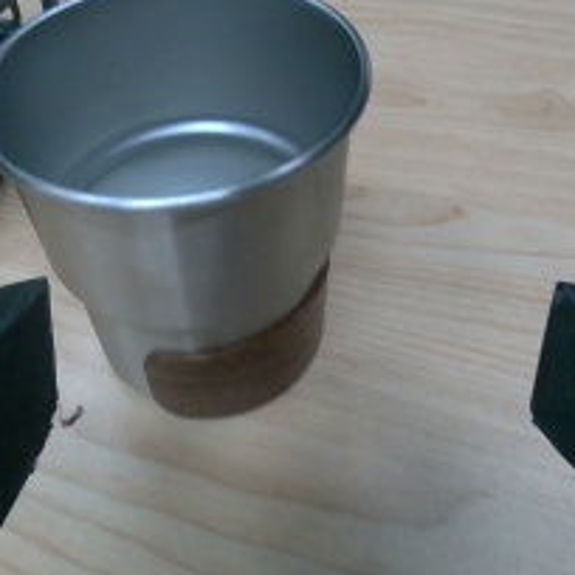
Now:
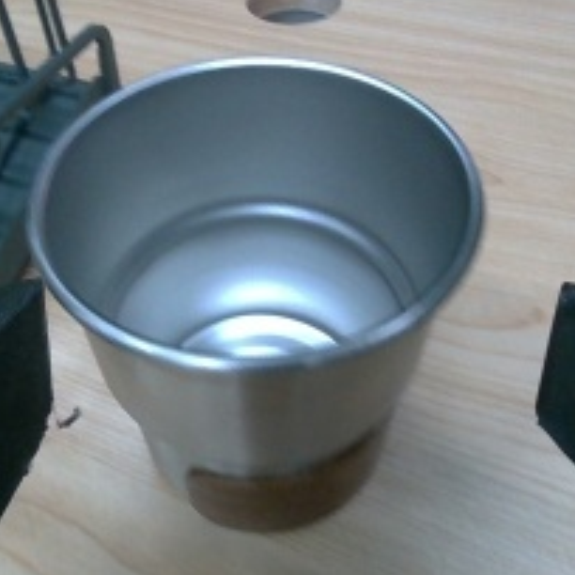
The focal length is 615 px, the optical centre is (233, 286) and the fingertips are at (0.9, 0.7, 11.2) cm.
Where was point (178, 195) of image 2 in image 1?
[118, 113]
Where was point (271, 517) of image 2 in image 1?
[227, 394]
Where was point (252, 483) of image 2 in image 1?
[202, 355]
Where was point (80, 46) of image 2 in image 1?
out of view
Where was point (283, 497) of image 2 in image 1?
[234, 368]
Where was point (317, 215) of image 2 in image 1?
[243, 128]
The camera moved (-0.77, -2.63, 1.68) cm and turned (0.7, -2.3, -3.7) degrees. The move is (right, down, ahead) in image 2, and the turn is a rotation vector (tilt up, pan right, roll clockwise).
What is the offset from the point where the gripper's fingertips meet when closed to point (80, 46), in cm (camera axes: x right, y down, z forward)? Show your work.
Match in image 1: out of view, so can't triangulate
Depth by eye ≈ 18.4 cm
Right of the camera = (x − centre x) × depth ÷ focal length = (80 − 233) × 18.4 ÷ 615 = -4.6 cm
Down from the camera = (y − centre y) × depth ÷ focal length = (46 − 286) × 18.4 ÷ 615 = -7.2 cm
From the fingertips = (right, down, depth) − fingertips = (-4.6, -7.2, 18.4) − (0.9, 0.7, 11.2) = (-5.5, -7.9, 7.2) cm
Between the fingers? no
